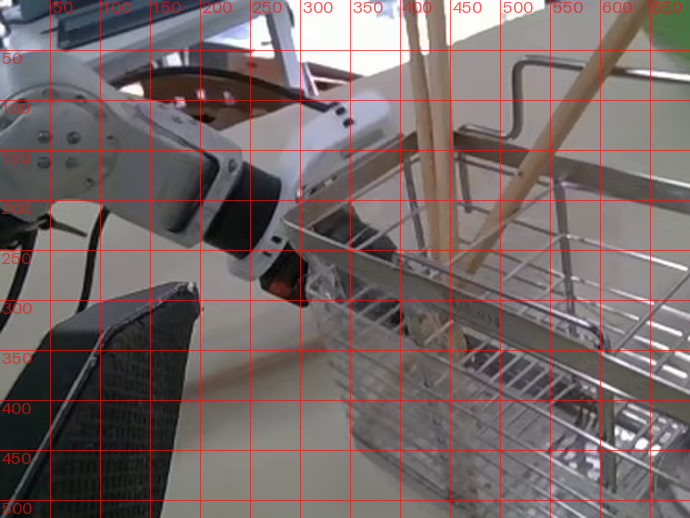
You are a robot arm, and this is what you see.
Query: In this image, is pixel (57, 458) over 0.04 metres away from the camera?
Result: yes
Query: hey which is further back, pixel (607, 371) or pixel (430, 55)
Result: That would be pixel (430, 55).
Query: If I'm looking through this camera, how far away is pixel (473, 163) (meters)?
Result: About 0.306 metres.
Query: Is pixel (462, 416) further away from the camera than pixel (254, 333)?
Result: no
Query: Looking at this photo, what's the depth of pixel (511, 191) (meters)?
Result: Approximately 0.260 metres.
